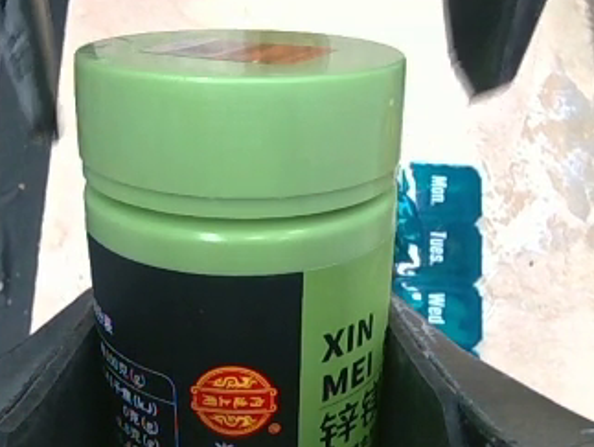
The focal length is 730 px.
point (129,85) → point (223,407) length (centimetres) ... 5
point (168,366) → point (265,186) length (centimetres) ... 3
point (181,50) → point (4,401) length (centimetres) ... 6
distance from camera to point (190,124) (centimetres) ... 9
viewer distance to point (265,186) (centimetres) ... 9
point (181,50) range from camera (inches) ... 4
